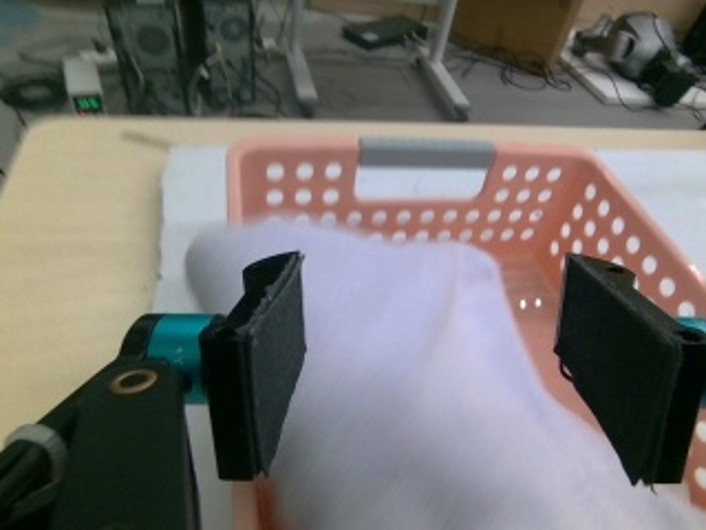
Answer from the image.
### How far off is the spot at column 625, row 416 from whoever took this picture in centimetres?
7.5 centimetres

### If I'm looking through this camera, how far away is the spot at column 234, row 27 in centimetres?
147.2 centimetres

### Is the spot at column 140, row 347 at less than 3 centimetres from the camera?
No

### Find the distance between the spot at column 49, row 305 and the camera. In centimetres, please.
29.2 centimetres

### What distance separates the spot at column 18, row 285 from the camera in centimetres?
29.9 centimetres

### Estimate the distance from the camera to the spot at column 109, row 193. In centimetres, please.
36.6 centimetres

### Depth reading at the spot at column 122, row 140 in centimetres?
41.3 centimetres

